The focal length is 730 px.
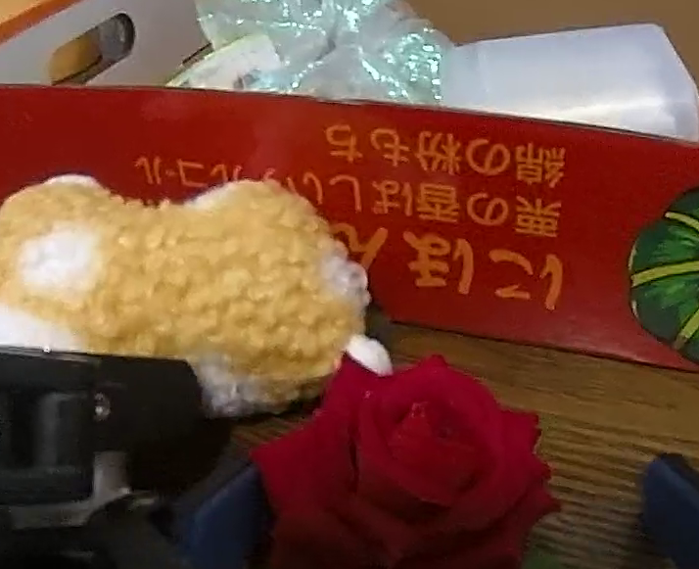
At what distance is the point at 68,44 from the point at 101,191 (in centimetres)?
18.5

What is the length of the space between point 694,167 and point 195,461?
139 mm

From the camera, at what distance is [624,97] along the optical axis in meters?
0.21

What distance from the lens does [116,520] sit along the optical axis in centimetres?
8.9

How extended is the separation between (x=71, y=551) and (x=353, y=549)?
5.2 centimetres

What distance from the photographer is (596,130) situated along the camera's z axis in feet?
0.50

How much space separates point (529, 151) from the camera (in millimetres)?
163

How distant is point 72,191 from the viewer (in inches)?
6.83

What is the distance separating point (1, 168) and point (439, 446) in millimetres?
192

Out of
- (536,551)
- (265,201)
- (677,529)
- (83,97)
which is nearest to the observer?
(677,529)

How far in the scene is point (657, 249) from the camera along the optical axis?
0.17 m

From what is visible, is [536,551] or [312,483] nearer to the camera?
[312,483]

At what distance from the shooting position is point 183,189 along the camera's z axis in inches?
8.22

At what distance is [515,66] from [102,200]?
0.14 meters

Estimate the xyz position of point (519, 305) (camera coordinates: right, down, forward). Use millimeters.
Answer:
(46, 6, 193)

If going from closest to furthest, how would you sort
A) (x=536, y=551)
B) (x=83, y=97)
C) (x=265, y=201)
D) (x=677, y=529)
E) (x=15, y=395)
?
(x=15, y=395)
(x=677, y=529)
(x=536, y=551)
(x=265, y=201)
(x=83, y=97)

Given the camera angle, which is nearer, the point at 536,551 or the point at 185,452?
the point at 536,551

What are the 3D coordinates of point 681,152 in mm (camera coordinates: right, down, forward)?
(73, -30, 148)

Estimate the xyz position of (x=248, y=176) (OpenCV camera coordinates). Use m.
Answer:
(-0.028, -0.029, 0.198)

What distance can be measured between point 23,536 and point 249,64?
0.23 m

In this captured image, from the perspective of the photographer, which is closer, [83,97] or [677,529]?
[677,529]

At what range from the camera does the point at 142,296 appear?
15.6 centimetres

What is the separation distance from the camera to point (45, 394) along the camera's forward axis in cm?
9.2
